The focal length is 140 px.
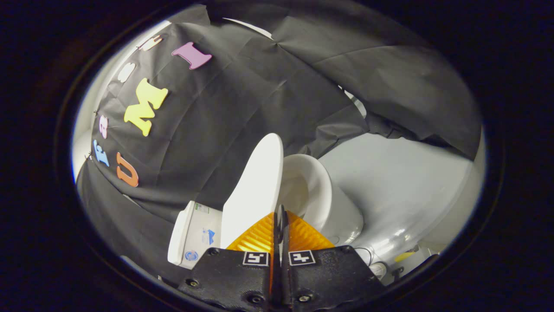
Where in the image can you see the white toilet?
(333, 212)

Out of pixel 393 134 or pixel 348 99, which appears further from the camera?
pixel 348 99

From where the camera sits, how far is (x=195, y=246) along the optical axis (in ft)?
0.97

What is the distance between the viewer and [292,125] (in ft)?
3.10

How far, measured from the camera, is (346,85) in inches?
22.45

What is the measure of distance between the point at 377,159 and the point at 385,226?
0.41 m

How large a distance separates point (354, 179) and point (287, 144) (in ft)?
1.84

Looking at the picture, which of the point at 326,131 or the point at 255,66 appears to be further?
the point at 326,131

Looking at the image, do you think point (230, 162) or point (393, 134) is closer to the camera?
point (393, 134)

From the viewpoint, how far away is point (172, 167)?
2.642 feet

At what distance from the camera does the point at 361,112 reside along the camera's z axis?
0.91 metres

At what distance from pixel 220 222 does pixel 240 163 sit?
0.57 meters

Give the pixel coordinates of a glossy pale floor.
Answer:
(402, 186)

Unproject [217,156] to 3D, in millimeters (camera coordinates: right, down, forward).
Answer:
(-439, -13, 897)

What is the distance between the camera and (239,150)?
92.8 cm

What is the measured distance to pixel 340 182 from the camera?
0.73 metres

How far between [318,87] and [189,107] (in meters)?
0.82

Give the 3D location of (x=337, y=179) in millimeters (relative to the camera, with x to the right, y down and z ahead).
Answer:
(330, 142, 756)

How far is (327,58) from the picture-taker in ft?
1.46
